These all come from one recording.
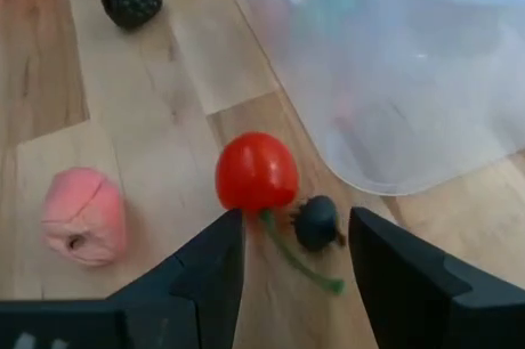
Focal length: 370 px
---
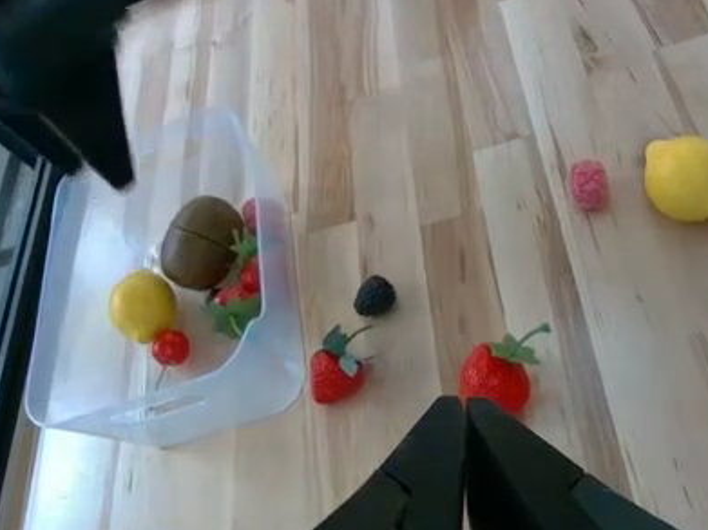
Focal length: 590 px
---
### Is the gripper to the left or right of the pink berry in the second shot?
Left

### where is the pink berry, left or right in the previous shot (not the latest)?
Left

